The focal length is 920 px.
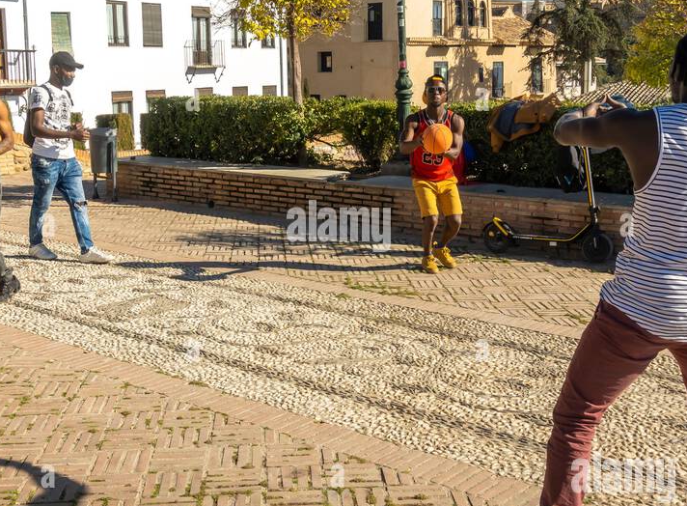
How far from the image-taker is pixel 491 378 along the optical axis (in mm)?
5791

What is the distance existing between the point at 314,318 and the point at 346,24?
140ft

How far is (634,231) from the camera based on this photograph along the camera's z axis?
10.5 ft

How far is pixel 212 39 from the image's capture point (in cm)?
3772

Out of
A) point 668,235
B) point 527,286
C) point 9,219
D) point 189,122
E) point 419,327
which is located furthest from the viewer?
point 189,122

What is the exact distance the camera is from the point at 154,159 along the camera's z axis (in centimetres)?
1440

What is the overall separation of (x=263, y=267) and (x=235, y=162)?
5116 mm

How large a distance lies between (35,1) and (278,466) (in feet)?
94.7

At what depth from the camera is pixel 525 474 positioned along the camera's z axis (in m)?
4.37

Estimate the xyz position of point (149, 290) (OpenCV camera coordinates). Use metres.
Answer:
(-1.74, 0.33, 8.17)

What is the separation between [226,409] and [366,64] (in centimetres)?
4476

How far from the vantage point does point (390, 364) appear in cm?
607

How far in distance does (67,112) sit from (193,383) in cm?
426

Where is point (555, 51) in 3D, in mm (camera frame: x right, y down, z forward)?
(10948, -10396, 47622)

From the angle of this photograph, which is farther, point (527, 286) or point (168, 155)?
point (168, 155)

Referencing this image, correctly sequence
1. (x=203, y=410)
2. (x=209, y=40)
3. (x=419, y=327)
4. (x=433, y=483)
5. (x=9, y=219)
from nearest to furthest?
(x=433, y=483) < (x=203, y=410) < (x=419, y=327) < (x=9, y=219) < (x=209, y=40)

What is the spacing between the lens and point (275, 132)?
13.4 meters

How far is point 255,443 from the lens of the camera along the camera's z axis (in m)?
4.76

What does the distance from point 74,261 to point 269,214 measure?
341 centimetres

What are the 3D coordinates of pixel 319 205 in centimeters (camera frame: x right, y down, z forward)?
(-30, -59, 1142)

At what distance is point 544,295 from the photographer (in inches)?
308

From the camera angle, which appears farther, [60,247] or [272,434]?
[60,247]

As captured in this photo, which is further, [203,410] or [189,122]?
[189,122]
